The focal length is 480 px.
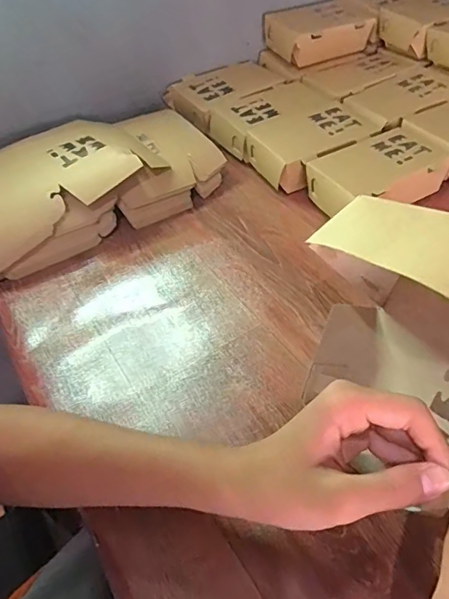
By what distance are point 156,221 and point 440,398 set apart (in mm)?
388

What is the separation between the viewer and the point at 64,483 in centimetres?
32.7

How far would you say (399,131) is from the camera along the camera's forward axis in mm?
581

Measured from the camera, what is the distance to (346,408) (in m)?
0.258

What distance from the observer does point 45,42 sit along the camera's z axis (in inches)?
28.11

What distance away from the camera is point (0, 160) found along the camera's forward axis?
0.593 metres

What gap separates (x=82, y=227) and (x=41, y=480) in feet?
0.964

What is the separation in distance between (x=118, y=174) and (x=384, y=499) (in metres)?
0.419

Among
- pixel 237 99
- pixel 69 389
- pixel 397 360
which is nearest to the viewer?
pixel 397 360

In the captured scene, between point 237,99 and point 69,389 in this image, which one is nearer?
point 69,389

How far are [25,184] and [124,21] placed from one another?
15.56 inches

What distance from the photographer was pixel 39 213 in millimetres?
528

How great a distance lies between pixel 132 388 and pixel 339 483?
227 millimetres

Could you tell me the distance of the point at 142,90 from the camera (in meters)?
0.888

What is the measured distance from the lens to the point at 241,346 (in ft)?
1.461

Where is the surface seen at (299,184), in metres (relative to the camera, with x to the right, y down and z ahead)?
(0.091, -0.138, 0.573)

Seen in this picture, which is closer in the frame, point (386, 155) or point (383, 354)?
point (383, 354)

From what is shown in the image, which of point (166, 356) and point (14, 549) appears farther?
point (14, 549)

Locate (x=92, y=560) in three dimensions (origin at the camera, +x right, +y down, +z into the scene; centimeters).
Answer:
(-13.6, 27.1, 52.2)

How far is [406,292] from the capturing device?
13.60 inches

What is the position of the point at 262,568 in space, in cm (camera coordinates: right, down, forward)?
(2.5, 17.2, 30.9)

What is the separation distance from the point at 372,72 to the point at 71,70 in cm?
47.4

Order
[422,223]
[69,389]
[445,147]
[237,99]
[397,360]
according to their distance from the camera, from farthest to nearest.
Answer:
1. [237,99]
2. [445,147]
3. [69,389]
4. [397,360]
5. [422,223]
